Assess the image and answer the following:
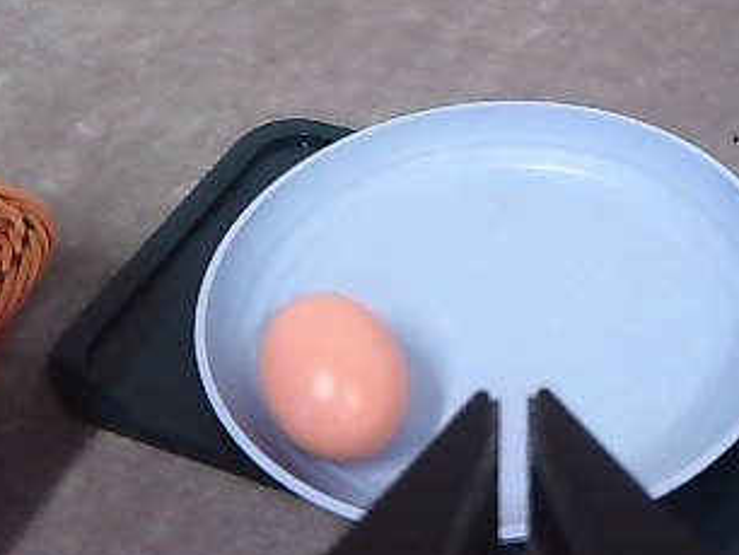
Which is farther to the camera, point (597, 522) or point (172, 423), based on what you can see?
point (172, 423)

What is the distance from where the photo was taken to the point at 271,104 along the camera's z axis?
0.506 meters

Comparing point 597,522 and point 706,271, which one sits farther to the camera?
point 706,271

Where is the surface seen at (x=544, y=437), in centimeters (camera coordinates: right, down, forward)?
(1.8, 1.6, 11.0)

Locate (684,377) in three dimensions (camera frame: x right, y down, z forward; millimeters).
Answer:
(103, 33, 354)

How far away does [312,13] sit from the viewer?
0.561m

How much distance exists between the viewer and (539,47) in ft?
1.698

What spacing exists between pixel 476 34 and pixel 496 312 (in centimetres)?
19.4

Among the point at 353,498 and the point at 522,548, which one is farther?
the point at 353,498

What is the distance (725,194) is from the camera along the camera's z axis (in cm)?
38.3

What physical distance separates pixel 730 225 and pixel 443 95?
0.167m

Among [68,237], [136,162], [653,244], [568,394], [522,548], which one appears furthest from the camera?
[136,162]

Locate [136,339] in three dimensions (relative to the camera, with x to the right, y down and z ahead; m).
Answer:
(-0.082, 0.021, 0.408)

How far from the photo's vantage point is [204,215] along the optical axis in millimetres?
447

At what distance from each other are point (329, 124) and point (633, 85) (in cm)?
14.0

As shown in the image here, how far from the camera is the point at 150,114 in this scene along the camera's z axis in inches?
20.14

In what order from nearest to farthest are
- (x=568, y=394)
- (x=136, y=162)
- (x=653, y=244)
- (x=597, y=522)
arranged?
(x=597, y=522)
(x=568, y=394)
(x=653, y=244)
(x=136, y=162)

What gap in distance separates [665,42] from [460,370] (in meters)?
0.228

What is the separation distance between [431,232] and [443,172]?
0.029 meters

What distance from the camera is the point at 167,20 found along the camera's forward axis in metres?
0.569

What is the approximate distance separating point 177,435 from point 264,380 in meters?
0.047

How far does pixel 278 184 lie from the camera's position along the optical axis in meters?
0.418

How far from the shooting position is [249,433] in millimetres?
340
